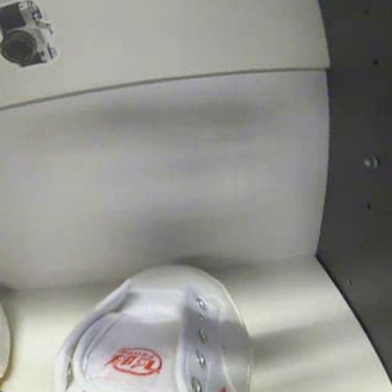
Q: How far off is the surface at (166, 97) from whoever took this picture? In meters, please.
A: I'd say 0.217 m.
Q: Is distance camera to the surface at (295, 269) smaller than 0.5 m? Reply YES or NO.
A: YES
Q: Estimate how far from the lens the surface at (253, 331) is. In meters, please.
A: Depth: 0.223 m.
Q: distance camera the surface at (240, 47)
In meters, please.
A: Around 0.211 m.
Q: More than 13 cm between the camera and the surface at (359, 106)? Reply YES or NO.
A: YES
